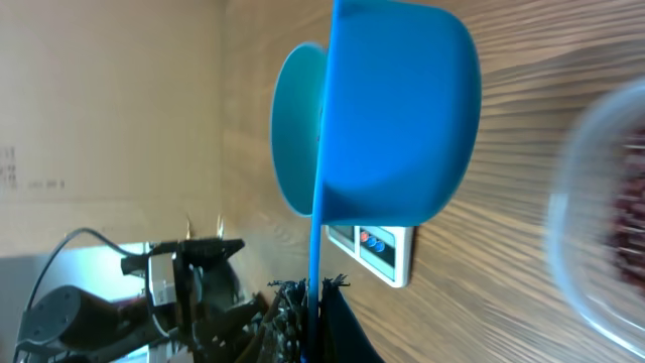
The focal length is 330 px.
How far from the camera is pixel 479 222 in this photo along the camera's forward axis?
26.9 cm

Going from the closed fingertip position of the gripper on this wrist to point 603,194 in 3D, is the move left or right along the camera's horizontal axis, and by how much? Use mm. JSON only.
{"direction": "right", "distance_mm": 135}

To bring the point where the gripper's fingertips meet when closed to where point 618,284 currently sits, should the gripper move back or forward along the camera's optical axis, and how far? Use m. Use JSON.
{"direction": "forward", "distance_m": 0.056}

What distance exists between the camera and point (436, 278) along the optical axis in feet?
1.019

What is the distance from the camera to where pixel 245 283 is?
0.910m

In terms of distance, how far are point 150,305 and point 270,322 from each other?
366mm

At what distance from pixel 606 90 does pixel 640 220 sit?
0.089m

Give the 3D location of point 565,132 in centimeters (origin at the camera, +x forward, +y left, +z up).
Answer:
(21.1, -16.0, 3.1)

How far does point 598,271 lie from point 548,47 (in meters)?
0.149

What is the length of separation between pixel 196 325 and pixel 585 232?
36.2 centimetres

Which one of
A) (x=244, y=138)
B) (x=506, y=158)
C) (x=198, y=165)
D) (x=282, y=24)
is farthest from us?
(x=198, y=165)

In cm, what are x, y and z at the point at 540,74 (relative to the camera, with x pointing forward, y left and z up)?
(22.3, -15.2, 7.3)

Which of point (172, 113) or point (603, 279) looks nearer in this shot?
point (603, 279)

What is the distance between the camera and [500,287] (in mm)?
254

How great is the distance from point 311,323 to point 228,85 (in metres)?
1.040

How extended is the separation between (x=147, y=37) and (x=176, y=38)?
2.94 inches

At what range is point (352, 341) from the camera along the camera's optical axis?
61mm

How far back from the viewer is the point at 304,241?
0.562m

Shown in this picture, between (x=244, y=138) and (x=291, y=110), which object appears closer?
(x=291, y=110)

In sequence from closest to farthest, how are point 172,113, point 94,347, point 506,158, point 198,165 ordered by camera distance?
point 506,158 < point 94,347 < point 172,113 < point 198,165

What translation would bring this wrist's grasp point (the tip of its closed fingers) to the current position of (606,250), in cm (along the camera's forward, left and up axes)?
(6.0, -13.7, 0.1)

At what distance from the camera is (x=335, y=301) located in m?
0.078

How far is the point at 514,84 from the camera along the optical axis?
0.239m

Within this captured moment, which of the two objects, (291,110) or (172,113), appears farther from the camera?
(172,113)

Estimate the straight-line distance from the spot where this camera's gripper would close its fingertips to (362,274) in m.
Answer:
0.339

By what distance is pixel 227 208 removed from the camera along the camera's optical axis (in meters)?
1.083

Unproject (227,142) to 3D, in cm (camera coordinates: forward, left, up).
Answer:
(104.7, 29.7, 11.9)
